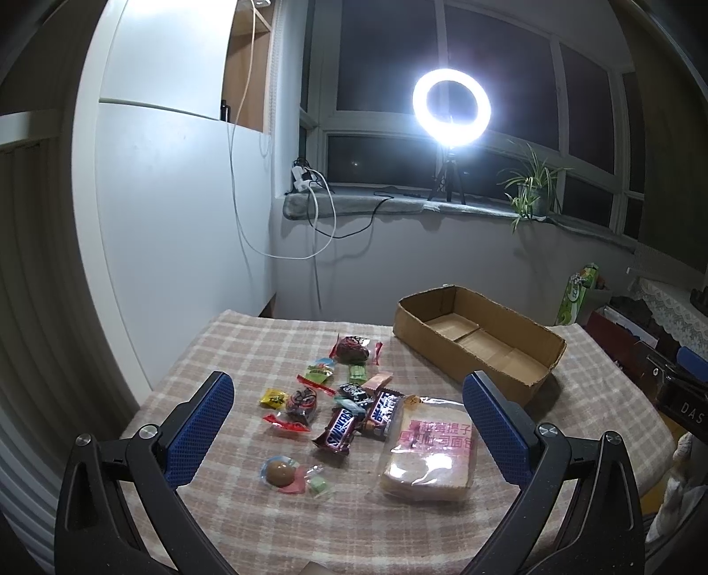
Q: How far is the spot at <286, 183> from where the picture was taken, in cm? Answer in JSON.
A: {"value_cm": 88.2}
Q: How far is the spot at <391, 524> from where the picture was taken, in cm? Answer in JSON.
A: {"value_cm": 17.4}
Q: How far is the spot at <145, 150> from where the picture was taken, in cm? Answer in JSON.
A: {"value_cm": 25.3}
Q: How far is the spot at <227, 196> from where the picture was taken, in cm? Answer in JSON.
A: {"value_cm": 51.6}
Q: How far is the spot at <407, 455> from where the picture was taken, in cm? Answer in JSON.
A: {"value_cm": 21.8}
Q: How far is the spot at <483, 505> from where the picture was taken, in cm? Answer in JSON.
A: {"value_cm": 17.9}
